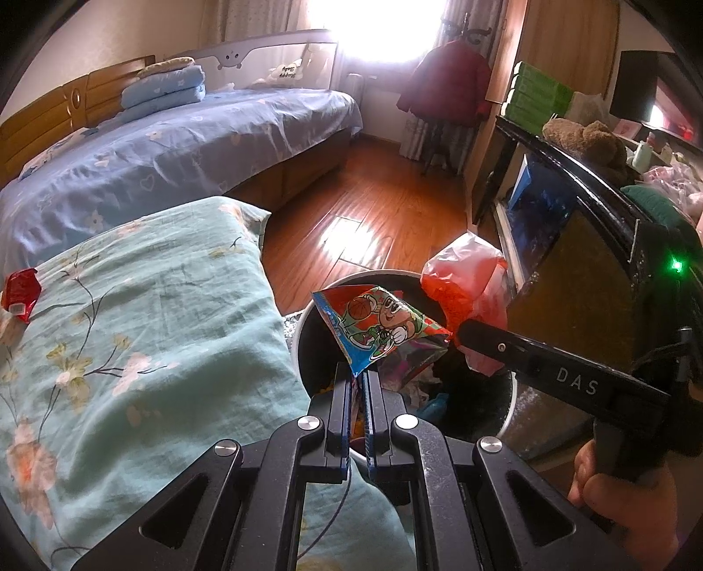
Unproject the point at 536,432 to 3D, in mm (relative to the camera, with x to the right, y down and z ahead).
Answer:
(319, 232, 361)

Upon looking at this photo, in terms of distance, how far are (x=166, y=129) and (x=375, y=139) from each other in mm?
2110

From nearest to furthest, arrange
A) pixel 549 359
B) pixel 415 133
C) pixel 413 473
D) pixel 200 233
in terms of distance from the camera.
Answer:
1. pixel 413 473
2. pixel 549 359
3. pixel 200 233
4. pixel 415 133

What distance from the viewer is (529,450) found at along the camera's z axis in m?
0.334

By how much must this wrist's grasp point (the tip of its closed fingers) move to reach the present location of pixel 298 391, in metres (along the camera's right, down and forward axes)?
(-0.036, 0.020, 0.028)

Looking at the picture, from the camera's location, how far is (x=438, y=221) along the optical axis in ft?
4.397

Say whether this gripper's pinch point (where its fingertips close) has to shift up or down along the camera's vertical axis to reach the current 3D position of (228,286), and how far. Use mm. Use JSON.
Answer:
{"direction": "up", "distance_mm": 47}

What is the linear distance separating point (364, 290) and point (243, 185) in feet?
2.601

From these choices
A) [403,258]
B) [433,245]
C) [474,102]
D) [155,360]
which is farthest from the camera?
[474,102]

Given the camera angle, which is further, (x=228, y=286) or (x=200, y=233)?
(x=200, y=233)

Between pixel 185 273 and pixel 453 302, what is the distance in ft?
0.720

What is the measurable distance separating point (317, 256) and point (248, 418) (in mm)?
882

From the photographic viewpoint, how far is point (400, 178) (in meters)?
1.659

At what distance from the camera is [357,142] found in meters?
2.089

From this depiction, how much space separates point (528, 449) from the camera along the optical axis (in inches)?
13.49

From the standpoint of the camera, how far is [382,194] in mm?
1427

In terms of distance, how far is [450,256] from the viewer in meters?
0.156

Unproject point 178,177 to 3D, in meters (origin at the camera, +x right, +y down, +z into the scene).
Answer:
(-0.405, -0.282, 0.472)

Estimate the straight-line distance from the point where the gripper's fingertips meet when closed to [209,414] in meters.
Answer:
0.096

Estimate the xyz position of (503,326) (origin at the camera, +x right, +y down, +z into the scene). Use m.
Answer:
(0.100, 0.017, 0.165)

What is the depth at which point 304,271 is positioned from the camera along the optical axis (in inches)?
36.45

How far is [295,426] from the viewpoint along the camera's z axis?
7.5 cm

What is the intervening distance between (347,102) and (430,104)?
70.3cm

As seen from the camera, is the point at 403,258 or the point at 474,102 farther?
the point at 474,102

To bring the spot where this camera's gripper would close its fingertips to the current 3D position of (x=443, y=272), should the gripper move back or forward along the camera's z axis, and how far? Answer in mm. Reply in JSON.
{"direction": "forward", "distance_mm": 25}

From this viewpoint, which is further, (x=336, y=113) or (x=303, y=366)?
(x=336, y=113)

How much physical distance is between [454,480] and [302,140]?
45.44 inches
